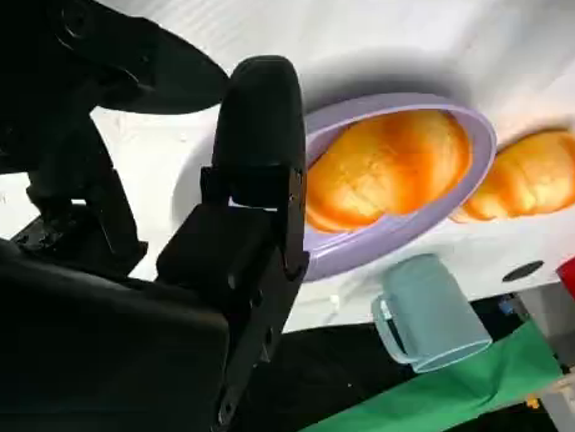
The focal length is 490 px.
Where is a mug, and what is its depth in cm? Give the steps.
Location: (442, 331)
Edges: (392, 267), (451, 364)
Size in pixels = √((451 − 392)² + (364 − 267)²) = 114 px
Real size ≈ 11.2 cm
Depth = focal length × real size / size in pixels = 490 × 11.2 / 114 = 48.1 cm
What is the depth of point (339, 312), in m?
0.564
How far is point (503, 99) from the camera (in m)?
0.299
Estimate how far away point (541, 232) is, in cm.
53.8
